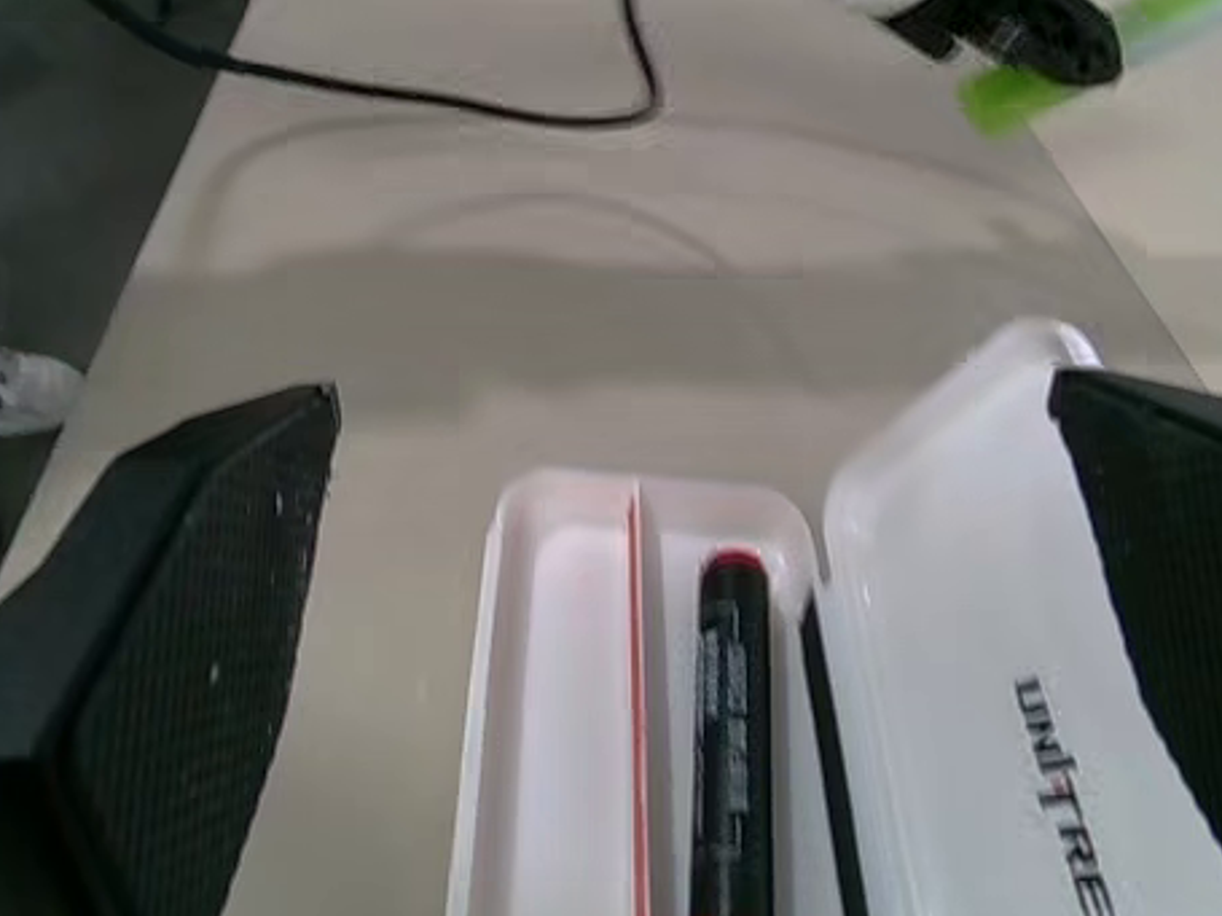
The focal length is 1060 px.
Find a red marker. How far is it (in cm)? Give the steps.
Pixel: (734, 740)
Edges: (696, 758), (769, 758)
Span in pixels = 769 − 696 = 73 px
True span ≈ 1.8 cm
Distance = focal length × true span / span in pixels = 1060 × 1.8 / 73 = 26.1 cm
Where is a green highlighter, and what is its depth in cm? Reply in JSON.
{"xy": [1003, 100], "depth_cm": 36.8}
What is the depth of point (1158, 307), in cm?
45.3
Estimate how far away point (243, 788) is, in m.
0.075
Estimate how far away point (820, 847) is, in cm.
25.7
